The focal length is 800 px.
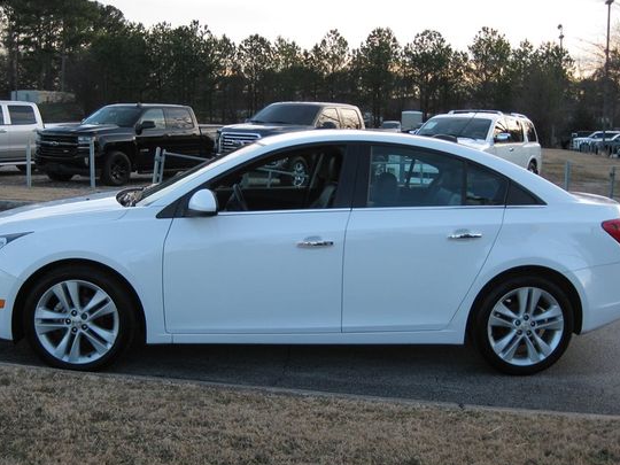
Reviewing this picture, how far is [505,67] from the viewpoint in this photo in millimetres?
71382

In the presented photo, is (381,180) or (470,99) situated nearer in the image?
(381,180)

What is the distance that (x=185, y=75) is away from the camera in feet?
228

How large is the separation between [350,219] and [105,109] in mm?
15019

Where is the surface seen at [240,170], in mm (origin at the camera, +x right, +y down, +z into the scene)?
(-461, -412, 5337)

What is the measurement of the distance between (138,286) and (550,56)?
73488 millimetres

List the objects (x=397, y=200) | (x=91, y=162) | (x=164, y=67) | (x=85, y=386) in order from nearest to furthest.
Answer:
1. (x=85, y=386)
2. (x=397, y=200)
3. (x=91, y=162)
4. (x=164, y=67)

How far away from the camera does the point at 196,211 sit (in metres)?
5.04

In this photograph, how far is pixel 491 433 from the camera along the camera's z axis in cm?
393

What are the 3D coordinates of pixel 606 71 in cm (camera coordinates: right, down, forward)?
(1110, -601, 3041)

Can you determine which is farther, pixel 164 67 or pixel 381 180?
pixel 164 67

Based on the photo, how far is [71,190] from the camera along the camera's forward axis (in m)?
16.8

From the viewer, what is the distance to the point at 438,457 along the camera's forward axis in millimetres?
3607

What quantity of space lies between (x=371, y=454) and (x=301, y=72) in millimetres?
65636

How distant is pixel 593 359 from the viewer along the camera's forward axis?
599 centimetres

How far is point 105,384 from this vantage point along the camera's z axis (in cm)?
448

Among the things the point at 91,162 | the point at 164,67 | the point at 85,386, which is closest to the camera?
the point at 85,386

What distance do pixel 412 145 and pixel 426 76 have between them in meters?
66.5

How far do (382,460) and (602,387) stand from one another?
242 centimetres

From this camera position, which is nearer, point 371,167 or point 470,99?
point 371,167

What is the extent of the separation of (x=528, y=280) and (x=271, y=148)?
1.91 meters

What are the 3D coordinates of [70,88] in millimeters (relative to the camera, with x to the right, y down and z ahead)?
(-23195, -13909, 77581)

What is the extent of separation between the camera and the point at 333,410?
13.7ft
